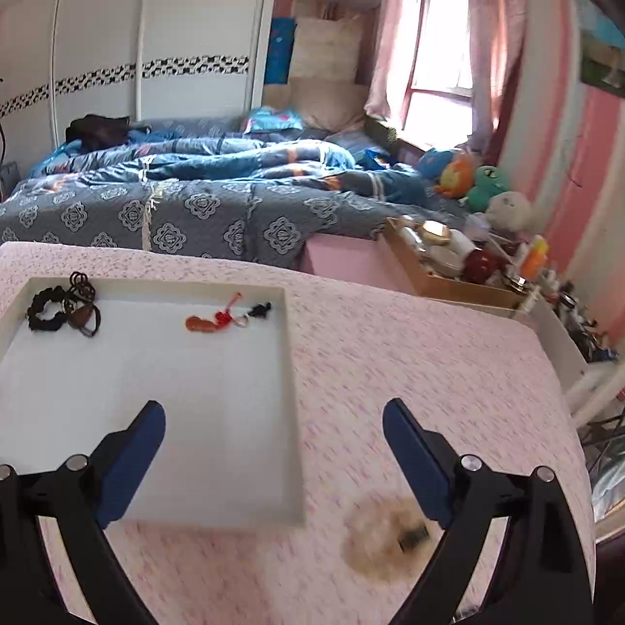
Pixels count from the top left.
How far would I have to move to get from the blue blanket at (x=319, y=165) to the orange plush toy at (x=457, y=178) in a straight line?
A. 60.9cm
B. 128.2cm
A. 60.9cm
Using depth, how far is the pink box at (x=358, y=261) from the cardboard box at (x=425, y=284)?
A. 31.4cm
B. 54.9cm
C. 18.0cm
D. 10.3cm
C. 18.0cm
